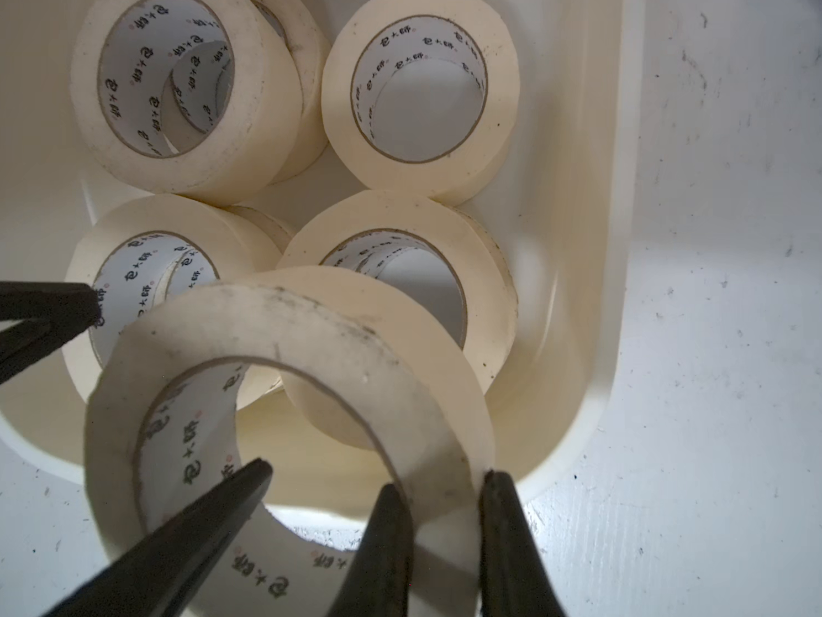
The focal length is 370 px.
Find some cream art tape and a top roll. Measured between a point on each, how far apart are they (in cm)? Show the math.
Cream art tape: at (416, 29), depth ≈ 22.5 cm
Top roll: at (169, 17), depth ≈ 20.7 cm
Gap across the image ≈ 13.7 cm
Depth gap = 22.5 - 20.7 = 1.8 cm
Distance = √(gap across the image² + depth gap²) = √(13.7² + 1.8²) = 13.8 cm
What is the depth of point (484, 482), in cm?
8.8
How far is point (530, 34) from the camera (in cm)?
24.4
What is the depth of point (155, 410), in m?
0.09
